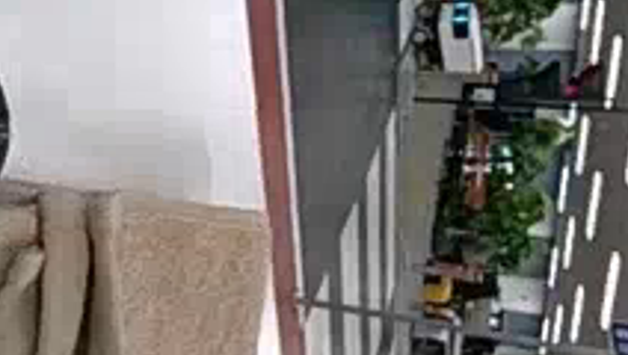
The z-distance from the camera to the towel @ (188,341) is 0.323 metres.
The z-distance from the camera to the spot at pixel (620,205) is 7.729 metres.
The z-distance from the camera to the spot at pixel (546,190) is 8.425 metres.
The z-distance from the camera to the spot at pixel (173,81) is 0.339 metres.
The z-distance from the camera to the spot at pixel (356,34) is 4.203 metres.
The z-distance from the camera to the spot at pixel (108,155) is 0.296 metres.
